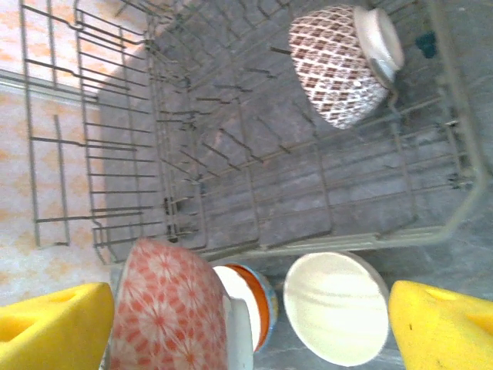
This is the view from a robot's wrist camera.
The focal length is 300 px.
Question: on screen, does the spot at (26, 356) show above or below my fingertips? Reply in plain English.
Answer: The spot at (26, 356) appears below the fingertips in the 2D image.

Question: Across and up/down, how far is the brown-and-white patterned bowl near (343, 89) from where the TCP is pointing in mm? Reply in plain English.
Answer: The move is 76 mm right and 34 mm up.

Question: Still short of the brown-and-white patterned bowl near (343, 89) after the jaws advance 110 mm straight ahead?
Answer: Yes.

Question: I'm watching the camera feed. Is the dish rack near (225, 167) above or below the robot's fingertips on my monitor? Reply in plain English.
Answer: The dish rack near (225, 167) appears above the robot's fingertips in the picture.

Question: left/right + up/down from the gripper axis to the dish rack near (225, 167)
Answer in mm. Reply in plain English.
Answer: To line the gripper up with the dish rack near (225, 167) in its own frame, it should move 41 mm left and 125 mm down.

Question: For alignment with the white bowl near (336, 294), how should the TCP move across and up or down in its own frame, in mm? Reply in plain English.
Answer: To line the gripper up with the white bowl near (336, 294) in its own frame, it should move 97 mm right and 188 mm down.

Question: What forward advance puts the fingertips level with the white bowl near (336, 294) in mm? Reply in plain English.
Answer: 178 mm along the approach axis.

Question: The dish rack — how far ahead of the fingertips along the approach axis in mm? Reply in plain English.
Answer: About 393 mm along the axis.

